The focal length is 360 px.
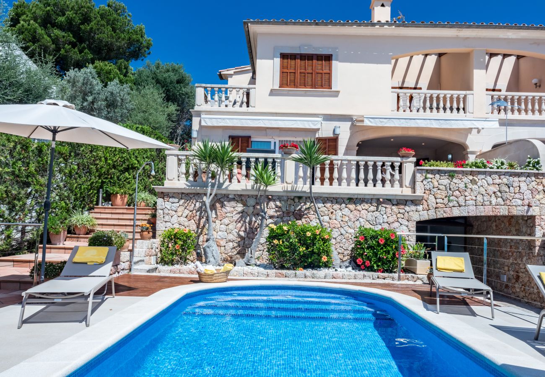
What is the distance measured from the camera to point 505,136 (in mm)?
15625

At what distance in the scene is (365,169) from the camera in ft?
54.4

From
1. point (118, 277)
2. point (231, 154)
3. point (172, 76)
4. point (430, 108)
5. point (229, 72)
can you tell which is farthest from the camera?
point (172, 76)

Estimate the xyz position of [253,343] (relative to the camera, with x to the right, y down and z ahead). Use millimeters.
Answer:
(-289, 2399, 5621)

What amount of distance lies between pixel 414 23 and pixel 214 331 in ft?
49.5

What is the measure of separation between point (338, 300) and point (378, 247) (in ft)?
10.6

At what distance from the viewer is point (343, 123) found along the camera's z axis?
1584cm

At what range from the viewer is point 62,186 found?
472 inches

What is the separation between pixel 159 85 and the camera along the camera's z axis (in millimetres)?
29438

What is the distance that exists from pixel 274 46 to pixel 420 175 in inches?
336

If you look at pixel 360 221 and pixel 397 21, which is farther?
pixel 397 21

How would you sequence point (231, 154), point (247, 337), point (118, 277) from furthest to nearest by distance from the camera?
point (231, 154)
point (118, 277)
point (247, 337)

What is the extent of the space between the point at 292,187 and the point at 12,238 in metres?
8.20

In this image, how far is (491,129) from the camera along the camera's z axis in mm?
15812

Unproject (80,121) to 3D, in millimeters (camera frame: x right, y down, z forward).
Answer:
(-3198, -1113, 6039)

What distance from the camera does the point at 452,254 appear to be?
26.1 ft

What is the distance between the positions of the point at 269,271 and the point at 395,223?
4.68m

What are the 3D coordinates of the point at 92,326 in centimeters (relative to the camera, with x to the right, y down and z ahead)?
(-254, 195, 511)

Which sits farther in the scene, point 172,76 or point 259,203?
point 172,76

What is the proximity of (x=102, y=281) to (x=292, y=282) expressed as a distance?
4.41m

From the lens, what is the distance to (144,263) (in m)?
11.1

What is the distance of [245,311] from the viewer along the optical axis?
23.4 feet

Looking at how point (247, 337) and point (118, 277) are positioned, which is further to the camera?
point (118, 277)
